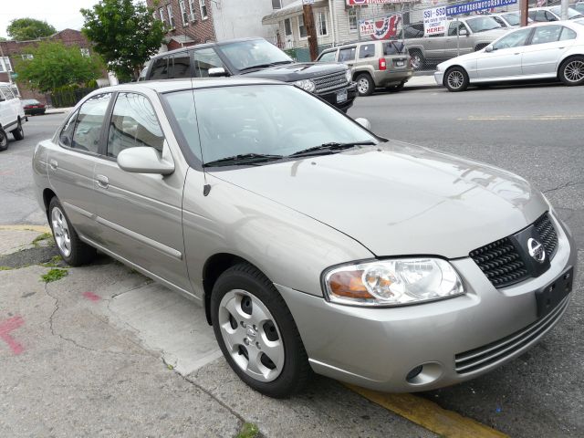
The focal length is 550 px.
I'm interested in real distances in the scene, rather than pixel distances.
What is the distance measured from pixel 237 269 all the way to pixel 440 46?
65.0ft

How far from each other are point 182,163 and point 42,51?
49777 mm

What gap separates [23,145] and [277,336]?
16.5m

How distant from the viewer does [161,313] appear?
154 inches

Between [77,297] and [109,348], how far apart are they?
1045 millimetres

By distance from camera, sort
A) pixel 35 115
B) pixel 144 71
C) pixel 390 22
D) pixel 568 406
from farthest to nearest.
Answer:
pixel 35 115 > pixel 390 22 > pixel 144 71 > pixel 568 406

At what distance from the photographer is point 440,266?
228 cm

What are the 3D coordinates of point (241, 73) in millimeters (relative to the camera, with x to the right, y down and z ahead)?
(-949, -2729, 10305)

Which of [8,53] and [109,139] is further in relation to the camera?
[8,53]

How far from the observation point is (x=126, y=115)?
3893 mm

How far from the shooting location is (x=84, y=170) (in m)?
4.15

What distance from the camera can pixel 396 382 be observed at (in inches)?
89.9

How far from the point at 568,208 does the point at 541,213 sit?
2.64 metres

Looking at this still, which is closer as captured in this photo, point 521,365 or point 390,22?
point 521,365

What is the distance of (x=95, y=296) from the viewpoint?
4.35m

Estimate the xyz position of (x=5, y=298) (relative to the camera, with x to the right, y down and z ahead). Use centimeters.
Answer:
(-232, 65, 446)

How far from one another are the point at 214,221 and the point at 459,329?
1297 mm

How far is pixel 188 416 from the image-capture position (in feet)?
8.96

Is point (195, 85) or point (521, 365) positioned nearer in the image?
point (521, 365)

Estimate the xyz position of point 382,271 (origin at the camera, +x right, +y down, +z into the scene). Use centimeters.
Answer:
(38, 22, 227)

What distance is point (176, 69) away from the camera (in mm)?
11094

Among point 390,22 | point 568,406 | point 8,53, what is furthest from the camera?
point 8,53

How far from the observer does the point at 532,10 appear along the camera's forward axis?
20250 millimetres
